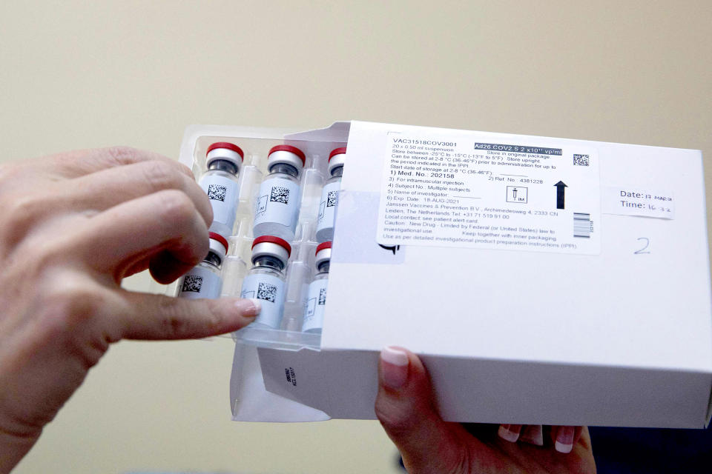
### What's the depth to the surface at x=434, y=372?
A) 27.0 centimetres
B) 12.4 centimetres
A

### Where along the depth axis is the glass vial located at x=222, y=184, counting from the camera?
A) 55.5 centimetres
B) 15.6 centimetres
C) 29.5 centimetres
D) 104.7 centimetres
C

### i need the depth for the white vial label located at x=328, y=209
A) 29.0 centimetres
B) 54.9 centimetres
A

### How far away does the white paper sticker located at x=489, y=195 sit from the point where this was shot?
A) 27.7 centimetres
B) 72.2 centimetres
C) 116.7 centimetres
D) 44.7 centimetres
A

